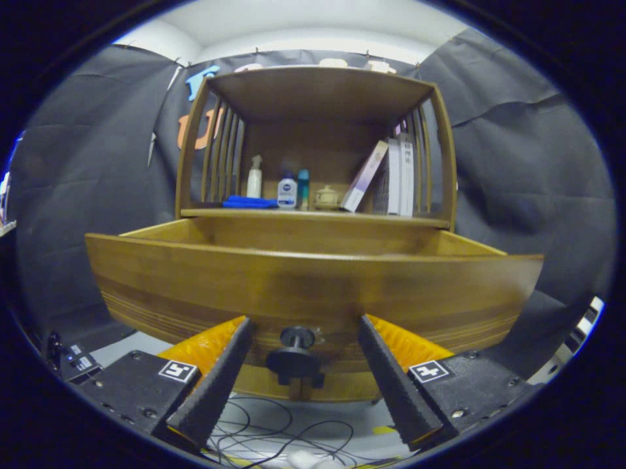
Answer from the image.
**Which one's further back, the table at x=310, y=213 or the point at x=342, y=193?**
The point at x=342, y=193, by depth.

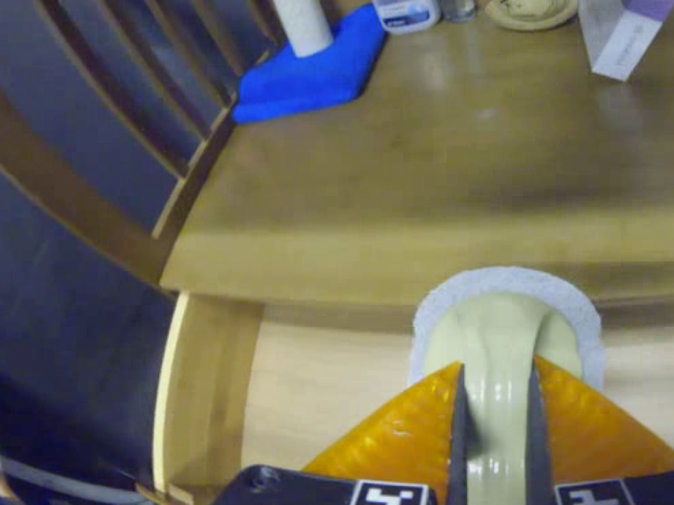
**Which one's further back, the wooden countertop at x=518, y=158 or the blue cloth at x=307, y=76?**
The blue cloth, by depth.

